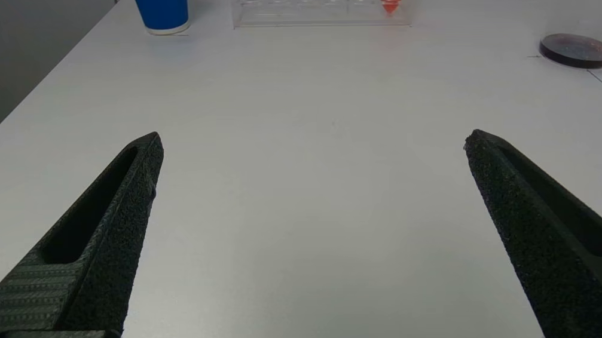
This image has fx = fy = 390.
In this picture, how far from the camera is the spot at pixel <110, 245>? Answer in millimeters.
about 82 millimeters
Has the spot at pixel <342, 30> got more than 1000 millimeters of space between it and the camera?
no
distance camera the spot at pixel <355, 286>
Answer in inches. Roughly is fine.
about 9 inches
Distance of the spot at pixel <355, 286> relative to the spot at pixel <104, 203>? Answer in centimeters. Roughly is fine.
about 18 centimeters
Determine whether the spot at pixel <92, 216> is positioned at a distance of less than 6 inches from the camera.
yes
